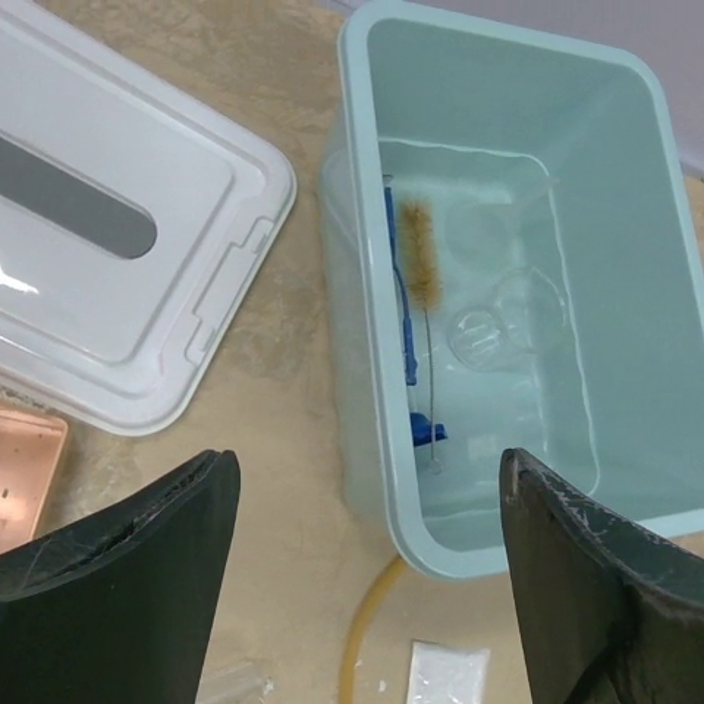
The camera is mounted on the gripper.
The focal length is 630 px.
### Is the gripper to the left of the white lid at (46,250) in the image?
nope

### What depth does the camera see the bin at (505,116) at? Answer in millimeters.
Roughly 424 mm from the viewpoint.

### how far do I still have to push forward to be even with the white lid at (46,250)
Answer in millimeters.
The white lid at (46,250): 203 mm.

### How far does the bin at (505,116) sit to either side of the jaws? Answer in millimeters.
79 mm to the right or so.

